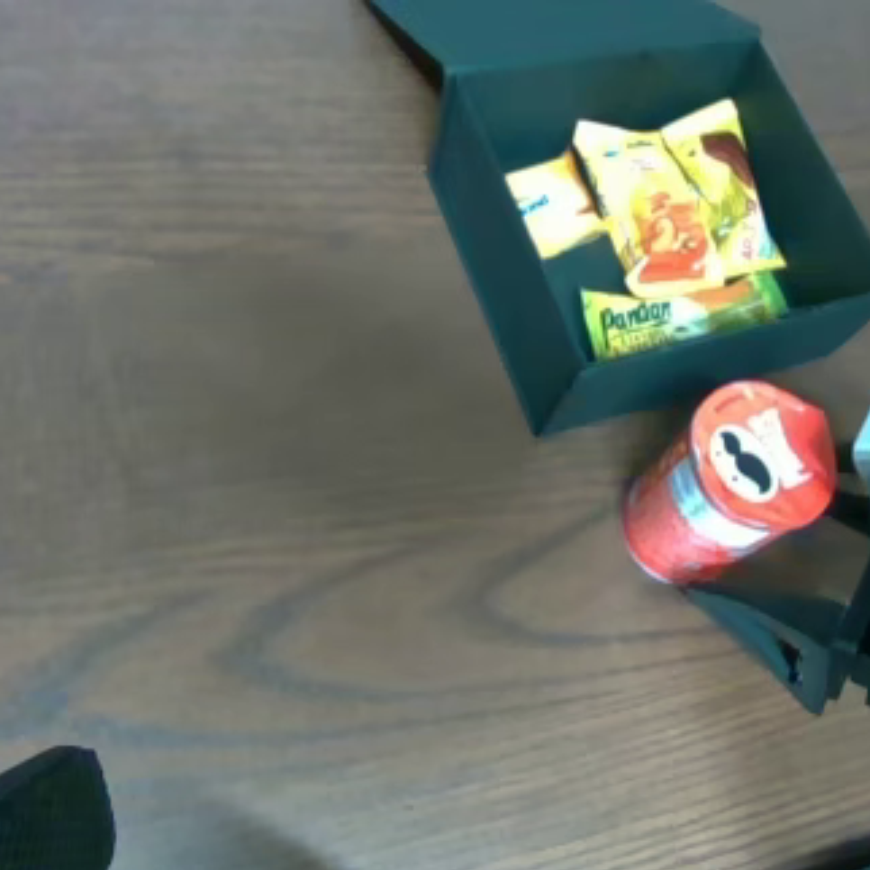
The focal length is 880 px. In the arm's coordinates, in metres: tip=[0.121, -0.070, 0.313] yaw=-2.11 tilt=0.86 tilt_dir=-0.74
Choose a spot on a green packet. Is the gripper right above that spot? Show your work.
Green packet: at (636, 325)
Going straight down, the gripper lands at: (335, 825)
Gap right in the picture ≈ 0.141 m
Gap up in the picture ≈ 0.261 m
Picture right, in the arm's axes = (cos(yaw), sin(yaw)) = (cos(-2.11), sin(-2.11)) = (-0.513, -0.858)
Picture up, in the arm's axes = (-sin(yaw), cos(yaw)) = (0.858, -0.513)
Move = gap right * picture right + gap up * picture up = 0.141 * (-0.513, -0.858) + 0.261 * (0.858, -0.513) = (0.152, -0.255) m
New position = tip + move = (0.121, -0.070) + (0.152, -0.255) = (0.273, -0.325) m
Length of the move = sqrt(0.152^2 + (-0.255)^2) = 0.297 m
Lined up (within 0.02 m)? 0.297 >= 0.02, so no
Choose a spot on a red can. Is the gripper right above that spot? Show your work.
Red can: at (736, 487)
Going straight down, the gripper lands at: (335, 825)
Gap right in the picture ≈ 0.154 m
Gap up in the picture ≈ 0.138 m
Picture right, in the arm's axes = (cos(yaw), sin(yaw)) = (cos(-2.11), sin(-2.11)) = (-0.513, -0.858)
Picture up, in the arm's axes = (-sin(yaw), cos(yaw)) = (0.858, -0.513)
Move = gap right * picture right + gap up * picture up = 0.154 * (-0.513, -0.858) + 0.138 * (0.858, -0.513) = (0.039, -0.203) m
New position = tip + move = (0.121, -0.070) + (0.039, -0.203) = (0.160, -0.273) m
Length of the move = sqrt(0.039^2 + (-0.203)^2) = 0.207 m
Lined up (within 0.02 m)? 0.207 >= 0.02, so no
